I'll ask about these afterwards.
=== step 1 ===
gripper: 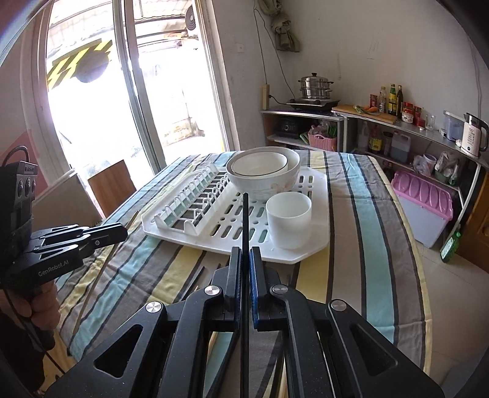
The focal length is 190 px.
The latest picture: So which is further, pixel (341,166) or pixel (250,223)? pixel (341,166)
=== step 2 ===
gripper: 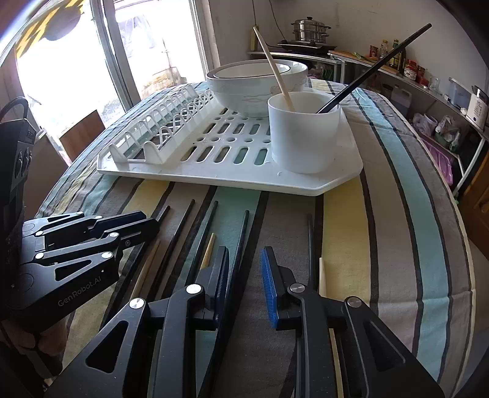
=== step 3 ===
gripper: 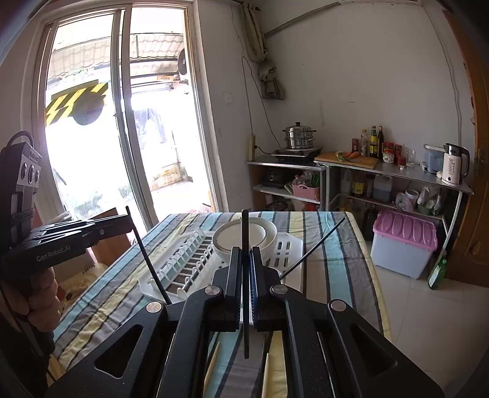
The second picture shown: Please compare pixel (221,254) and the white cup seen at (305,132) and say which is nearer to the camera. pixel (221,254)
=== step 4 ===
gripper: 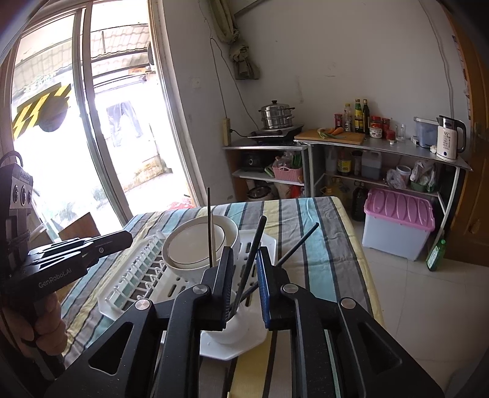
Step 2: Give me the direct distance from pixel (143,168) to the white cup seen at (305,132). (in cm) 19.2 cm
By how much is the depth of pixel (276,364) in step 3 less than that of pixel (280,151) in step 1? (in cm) 19.9 cm
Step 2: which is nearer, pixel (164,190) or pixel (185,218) pixel (185,218)
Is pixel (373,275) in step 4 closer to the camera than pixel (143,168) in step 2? no
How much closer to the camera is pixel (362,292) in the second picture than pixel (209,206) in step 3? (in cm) 228.9 cm
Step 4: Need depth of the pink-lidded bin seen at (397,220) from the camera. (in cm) 84.2 cm
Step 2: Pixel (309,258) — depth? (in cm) 13.2 cm
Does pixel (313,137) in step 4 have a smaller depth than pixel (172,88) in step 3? yes
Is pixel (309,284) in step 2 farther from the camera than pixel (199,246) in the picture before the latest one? no
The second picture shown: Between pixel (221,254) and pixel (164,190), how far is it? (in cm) 12.5 cm
